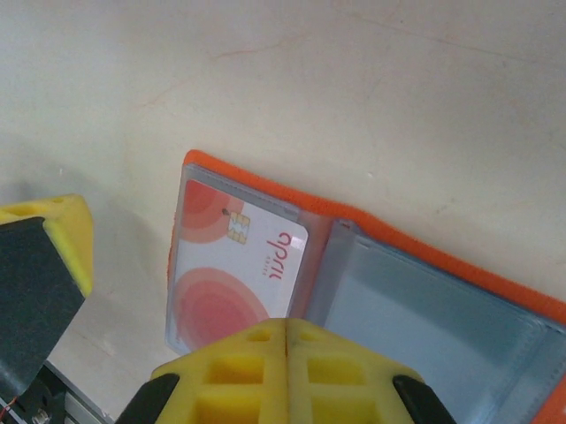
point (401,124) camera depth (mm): 106
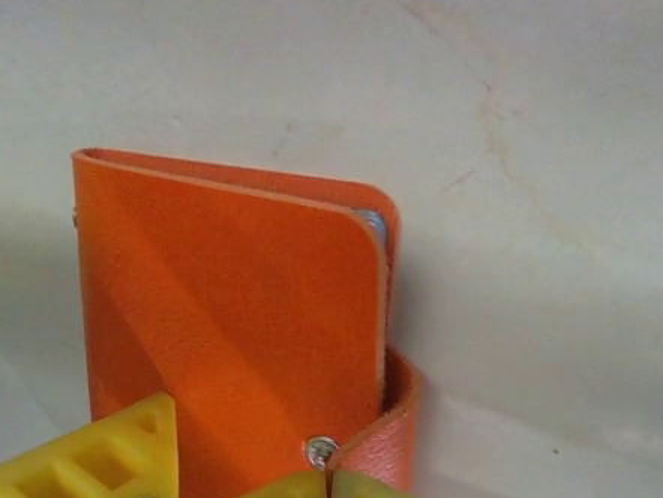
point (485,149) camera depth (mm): 99
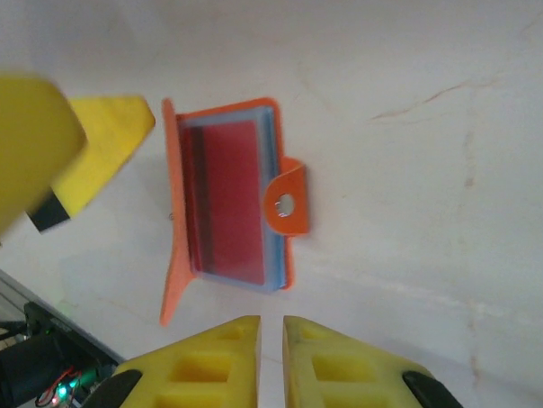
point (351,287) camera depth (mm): 170
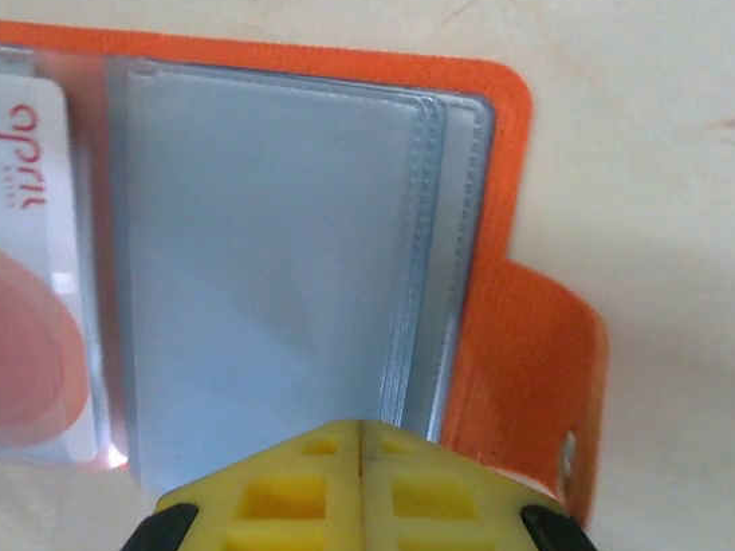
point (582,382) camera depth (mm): 89
